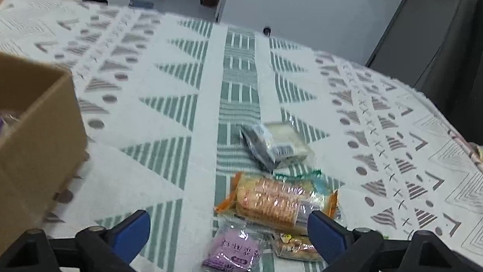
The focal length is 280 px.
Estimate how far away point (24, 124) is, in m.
0.138
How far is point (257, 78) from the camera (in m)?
0.427
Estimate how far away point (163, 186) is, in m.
0.256
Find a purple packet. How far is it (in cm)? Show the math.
Pixel: (235, 253)
Opposite edges: (212, 242), (256, 263)
Apparent size = √((256 − 212)² + (263 − 242)²) = 49 px
Physical size ≈ 3.8 cm
Distance from the camera = focal length × physical size ÷ apparent size = 280 × 3.8 ÷ 49 = 21.7 cm
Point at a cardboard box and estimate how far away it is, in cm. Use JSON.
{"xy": [33, 157], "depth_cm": 15.3}
